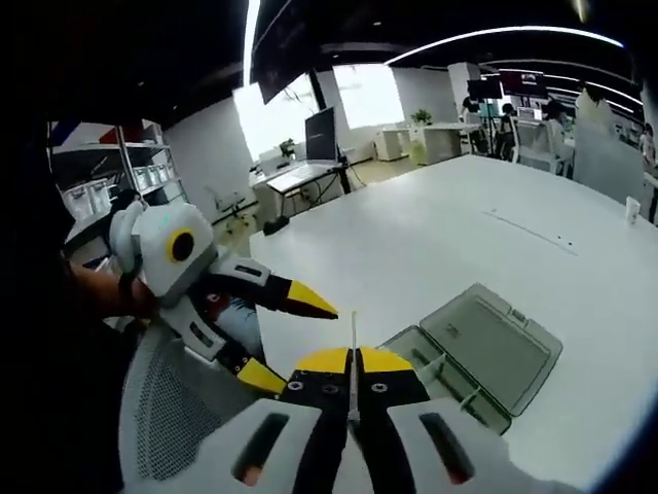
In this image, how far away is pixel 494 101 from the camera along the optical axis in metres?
2.600

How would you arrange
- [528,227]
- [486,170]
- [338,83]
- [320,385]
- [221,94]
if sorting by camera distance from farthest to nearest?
[338,83]
[221,94]
[486,170]
[528,227]
[320,385]

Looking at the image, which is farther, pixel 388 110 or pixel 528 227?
pixel 388 110

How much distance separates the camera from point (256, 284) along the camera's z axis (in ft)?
0.559

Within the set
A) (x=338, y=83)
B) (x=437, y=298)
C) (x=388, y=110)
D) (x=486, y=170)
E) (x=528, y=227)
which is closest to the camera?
(x=437, y=298)

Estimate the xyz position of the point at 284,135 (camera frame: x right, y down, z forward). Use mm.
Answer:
(-1279, -2348, 3899)

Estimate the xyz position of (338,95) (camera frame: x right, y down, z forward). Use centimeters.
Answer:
(-17.2, -348.2, 400.2)

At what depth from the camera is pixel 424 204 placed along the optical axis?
593mm

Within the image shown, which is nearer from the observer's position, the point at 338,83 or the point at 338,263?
the point at 338,263

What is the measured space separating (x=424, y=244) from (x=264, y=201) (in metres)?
2.234

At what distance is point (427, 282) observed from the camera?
341mm

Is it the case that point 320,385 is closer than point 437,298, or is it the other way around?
point 320,385

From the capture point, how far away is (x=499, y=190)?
560 mm

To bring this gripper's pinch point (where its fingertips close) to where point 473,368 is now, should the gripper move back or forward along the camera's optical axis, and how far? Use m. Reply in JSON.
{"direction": "forward", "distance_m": 0.047}

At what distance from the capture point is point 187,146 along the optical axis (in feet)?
10.578

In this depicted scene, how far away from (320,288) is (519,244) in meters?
0.417

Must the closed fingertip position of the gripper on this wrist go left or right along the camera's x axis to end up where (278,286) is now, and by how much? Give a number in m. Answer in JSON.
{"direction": "left", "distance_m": 0.069}

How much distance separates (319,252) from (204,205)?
4.545 meters

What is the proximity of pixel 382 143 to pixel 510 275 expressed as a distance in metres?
4.626

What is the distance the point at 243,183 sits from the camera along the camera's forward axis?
3989 millimetres

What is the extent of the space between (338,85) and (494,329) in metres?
5.322

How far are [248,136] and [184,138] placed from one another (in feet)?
4.840

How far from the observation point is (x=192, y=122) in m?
3.075

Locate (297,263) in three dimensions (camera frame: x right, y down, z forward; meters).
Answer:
(-0.112, 0.034, 0.489)

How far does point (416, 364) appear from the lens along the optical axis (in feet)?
0.736

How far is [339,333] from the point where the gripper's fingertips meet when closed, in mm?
187

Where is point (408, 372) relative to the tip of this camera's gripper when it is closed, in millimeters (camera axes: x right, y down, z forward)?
(14, -5, -52)
